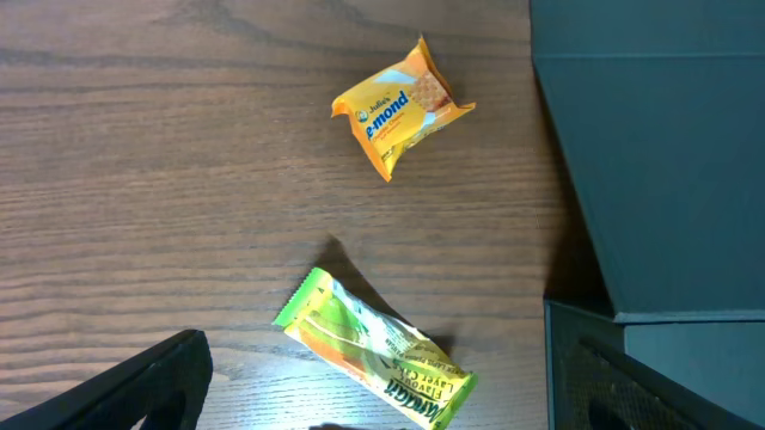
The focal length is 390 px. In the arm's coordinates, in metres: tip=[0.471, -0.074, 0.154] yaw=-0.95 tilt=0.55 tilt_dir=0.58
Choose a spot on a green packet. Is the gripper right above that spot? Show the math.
Green packet: pixel (378, 350)
Going straight down, the gripper lands at: (377, 290)
Gap right in the image: about 0.001 m
Gap up in the image: about -0.034 m
Image right, in the arm's axes = (cos(yaw), sin(yaw)) = (cos(-0.95), sin(-0.95)) = (0.582, -0.813)
Image up, in the arm's axes = (-sin(yaw), cos(yaw)) = (0.813, 0.582)
Move = gap right * image right + gap up * image up = 0.001 * (0.582, -0.813) + (-0.034) * (0.813, 0.582) = (-0.027, -0.021) m
New position = tip + move = (0.471, -0.074) + (-0.027, -0.021) = (0.444, -0.095) m
Length of the move = sqrt((-0.027)^2 + (-0.021)^2) = 0.034 m
Lined up (within 0.02 m)? 0.034 >= 0.02, so no
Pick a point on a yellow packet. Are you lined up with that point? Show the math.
Yellow packet: pixel (399, 106)
Going straight down, the gripper lands at: (377, 290)
Gap right in the image: about 0.012 m
Gap up in the image: about 0.113 m
Image right, in the arm's axes = (cos(yaw), sin(yaw)) = (cos(-0.95), sin(-0.95)) = (0.582, -0.813)
Image up, in the arm's axes = (-sin(yaw), cos(yaw)) = (0.813, 0.582)
Move = gap right * image right + gap up * image up = 0.012 * (0.582, -0.813) + 0.113 * (0.813, 0.582) = (0.099, 0.056) m
New position = tip + move = (0.471, -0.074) + (0.099, 0.056) = (0.570, -0.018) m
Length of the move = sqrt(0.099^2 + 0.056^2) = 0.114 m
Lined up (within 0.02 m)? 0.114 >= 0.02, so no
